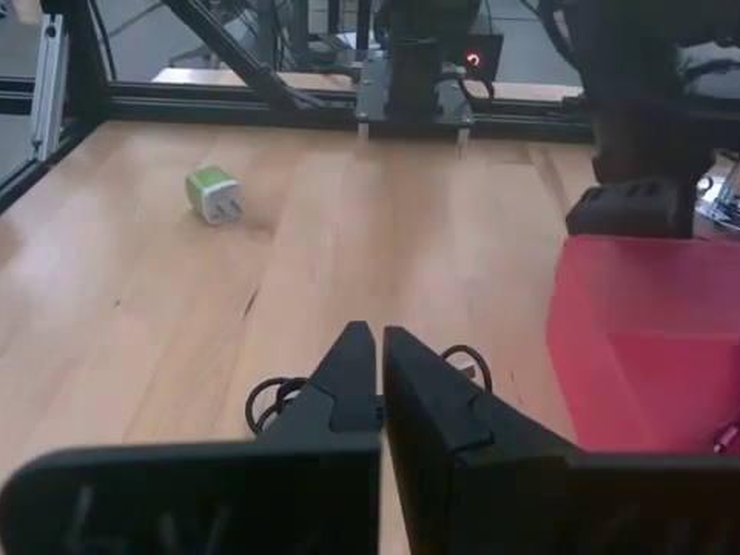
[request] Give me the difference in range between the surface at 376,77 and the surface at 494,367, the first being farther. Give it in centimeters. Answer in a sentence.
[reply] That's about 31 centimeters.
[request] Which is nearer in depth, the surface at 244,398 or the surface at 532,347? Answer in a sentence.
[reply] I'd say the surface at 244,398.
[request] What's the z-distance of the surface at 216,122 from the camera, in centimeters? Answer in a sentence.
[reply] The depth is 56 centimeters.
